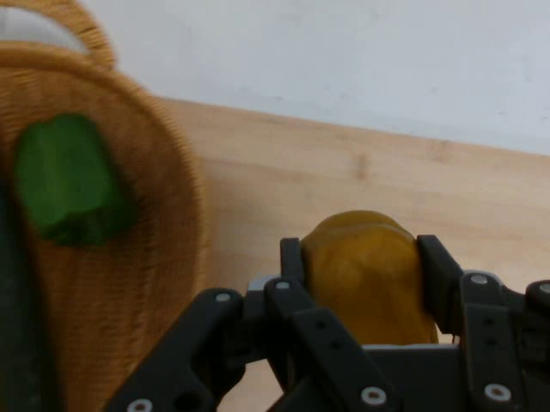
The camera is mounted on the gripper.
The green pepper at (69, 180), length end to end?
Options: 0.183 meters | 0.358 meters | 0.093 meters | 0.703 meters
0.093 meters
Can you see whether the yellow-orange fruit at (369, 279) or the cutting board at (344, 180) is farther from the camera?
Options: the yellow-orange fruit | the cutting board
the cutting board
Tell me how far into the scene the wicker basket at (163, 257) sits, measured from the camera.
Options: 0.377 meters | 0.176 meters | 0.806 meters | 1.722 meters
0.377 meters
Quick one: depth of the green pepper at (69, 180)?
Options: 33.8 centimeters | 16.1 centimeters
33.8 centimeters
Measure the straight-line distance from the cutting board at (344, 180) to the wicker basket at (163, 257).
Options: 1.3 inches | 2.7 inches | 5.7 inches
5.7 inches
